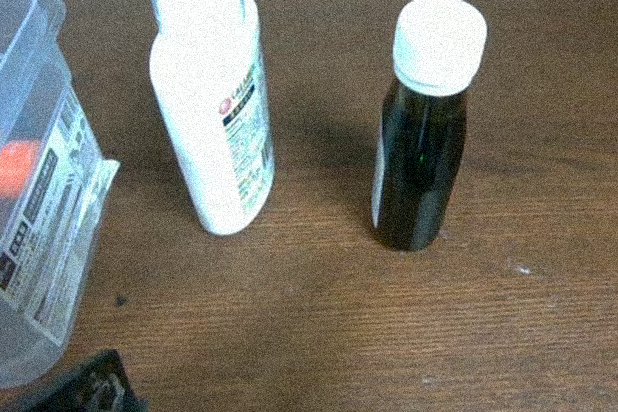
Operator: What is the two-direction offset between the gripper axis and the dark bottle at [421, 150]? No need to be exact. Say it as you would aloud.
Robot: Right two centimetres; up one centimetre.
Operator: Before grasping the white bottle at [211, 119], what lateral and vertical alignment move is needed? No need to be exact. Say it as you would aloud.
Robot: Left six centimetres; up two centimetres.
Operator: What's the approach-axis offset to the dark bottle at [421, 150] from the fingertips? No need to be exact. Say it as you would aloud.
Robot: Eleven centimetres.
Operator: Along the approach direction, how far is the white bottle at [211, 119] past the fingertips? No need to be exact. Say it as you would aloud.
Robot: Ten centimetres.
